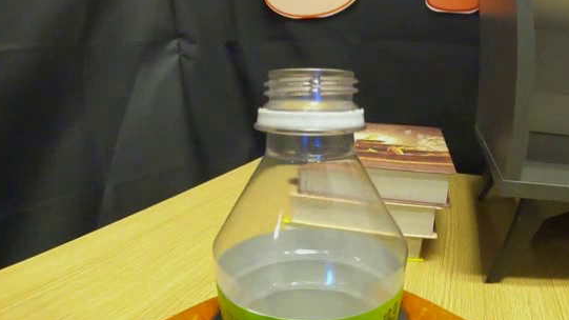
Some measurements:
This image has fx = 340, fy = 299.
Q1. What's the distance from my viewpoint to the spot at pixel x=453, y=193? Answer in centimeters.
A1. ~56.0 centimeters

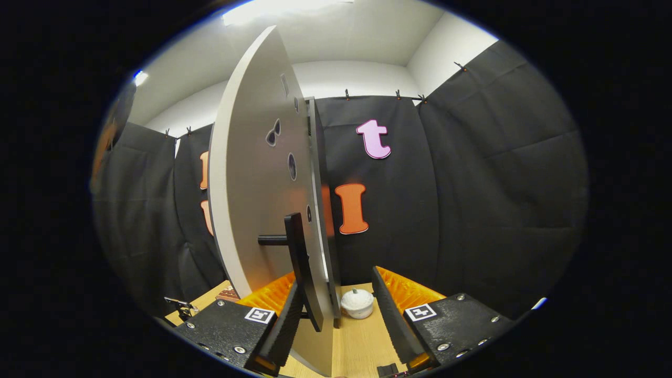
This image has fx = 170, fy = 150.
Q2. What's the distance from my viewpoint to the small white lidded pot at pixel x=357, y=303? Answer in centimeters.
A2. ~33.6 centimeters

